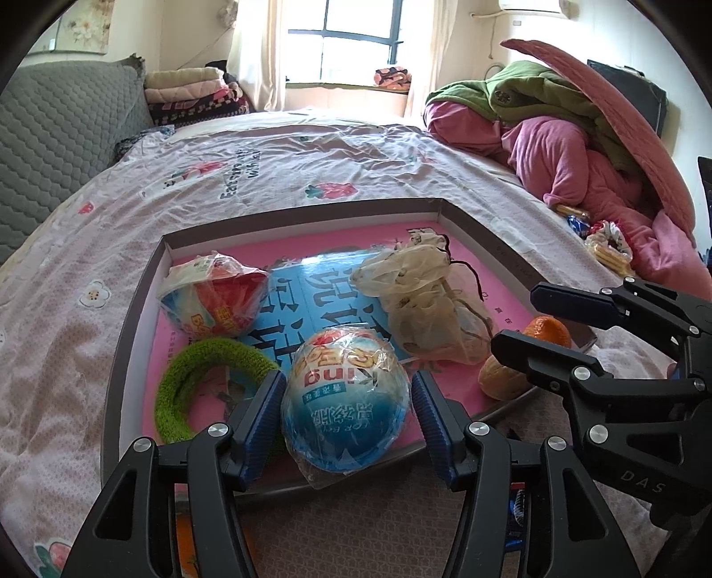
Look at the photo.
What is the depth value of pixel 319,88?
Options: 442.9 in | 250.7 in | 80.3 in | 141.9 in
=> 80.3 in
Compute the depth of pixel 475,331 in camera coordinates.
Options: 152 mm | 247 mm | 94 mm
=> 152 mm
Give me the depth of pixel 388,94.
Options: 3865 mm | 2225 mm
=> 2225 mm
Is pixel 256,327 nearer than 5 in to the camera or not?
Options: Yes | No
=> No
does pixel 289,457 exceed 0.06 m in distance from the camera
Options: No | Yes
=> Yes
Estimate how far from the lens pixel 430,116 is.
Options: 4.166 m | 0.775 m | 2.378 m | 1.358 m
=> 0.775 m
